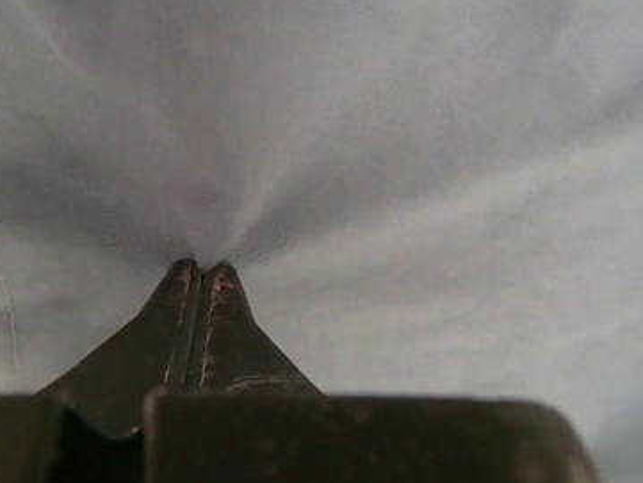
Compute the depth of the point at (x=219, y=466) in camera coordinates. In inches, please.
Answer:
Approximately 1.3 inches.
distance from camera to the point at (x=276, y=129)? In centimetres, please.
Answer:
Approximately 14.1 centimetres.
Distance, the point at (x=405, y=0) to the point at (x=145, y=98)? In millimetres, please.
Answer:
Approximately 53 millimetres.
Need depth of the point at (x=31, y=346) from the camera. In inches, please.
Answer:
Approximately 6.2 inches.
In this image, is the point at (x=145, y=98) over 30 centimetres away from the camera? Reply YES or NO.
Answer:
NO.
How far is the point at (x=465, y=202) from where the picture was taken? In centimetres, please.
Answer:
Approximately 16.3 centimetres.
